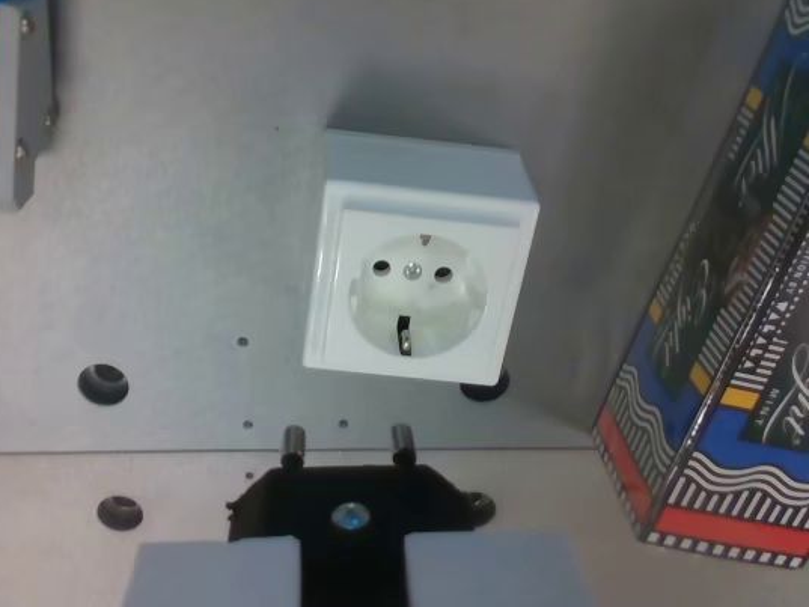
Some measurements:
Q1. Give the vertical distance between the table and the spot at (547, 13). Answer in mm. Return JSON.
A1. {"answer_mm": 0}

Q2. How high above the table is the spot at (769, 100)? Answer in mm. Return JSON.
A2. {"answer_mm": 16}

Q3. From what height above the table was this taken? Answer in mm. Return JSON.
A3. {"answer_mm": 284}

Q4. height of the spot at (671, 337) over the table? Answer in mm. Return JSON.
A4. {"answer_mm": 27}

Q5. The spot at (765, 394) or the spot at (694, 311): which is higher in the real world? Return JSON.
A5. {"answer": "spot at (765, 394)"}

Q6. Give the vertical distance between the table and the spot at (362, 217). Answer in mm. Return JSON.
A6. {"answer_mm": 49}

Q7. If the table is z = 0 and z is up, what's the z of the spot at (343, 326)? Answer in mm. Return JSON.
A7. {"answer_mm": 49}

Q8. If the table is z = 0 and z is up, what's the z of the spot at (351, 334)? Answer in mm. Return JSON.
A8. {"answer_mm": 49}

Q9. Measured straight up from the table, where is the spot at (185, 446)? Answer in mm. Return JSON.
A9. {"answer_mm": 0}

